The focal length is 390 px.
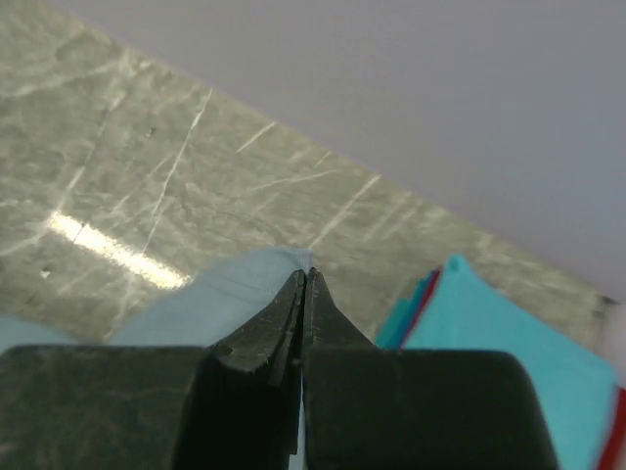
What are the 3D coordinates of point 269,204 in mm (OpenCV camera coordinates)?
(-62, -35, 466)

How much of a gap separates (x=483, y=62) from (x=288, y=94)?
0.748ft

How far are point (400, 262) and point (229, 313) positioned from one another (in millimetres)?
209

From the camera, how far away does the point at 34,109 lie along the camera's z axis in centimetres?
45.9

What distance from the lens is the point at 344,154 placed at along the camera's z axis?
497 mm

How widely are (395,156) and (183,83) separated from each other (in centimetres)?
28.7

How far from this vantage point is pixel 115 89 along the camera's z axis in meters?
0.479

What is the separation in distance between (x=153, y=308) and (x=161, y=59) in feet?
1.043

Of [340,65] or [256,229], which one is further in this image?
[256,229]

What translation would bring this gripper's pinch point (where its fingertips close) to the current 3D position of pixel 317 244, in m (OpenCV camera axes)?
(0.001, -0.005, 0.311)

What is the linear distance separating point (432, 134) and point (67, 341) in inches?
16.95

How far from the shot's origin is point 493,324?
40.1 cm

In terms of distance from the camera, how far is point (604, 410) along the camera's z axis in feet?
1.255

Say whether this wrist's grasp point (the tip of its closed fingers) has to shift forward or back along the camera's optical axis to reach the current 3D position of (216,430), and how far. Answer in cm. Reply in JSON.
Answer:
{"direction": "back", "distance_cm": 11.0}

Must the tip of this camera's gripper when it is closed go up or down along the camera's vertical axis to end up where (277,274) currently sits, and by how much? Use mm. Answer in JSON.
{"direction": "down", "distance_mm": 29}

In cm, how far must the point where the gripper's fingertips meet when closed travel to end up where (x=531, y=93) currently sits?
24.8

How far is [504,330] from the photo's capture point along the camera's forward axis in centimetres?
40.5

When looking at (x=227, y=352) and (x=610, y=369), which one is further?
(x=610, y=369)

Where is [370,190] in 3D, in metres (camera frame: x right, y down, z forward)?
(0.063, -0.054, 0.488)

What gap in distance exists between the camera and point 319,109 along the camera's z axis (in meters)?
0.440

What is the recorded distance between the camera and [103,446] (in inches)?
1.15

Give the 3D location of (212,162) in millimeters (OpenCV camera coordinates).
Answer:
(-132, -87, 471)

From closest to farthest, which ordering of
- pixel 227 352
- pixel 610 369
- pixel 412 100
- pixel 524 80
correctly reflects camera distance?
1. pixel 227 352
2. pixel 524 80
3. pixel 412 100
4. pixel 610 369

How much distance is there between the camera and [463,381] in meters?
0.032

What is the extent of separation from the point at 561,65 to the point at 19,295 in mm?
533

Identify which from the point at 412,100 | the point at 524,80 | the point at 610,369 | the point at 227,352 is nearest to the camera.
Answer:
the point at 227,352

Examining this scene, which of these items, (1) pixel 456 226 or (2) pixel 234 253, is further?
(1) pixel 456 226
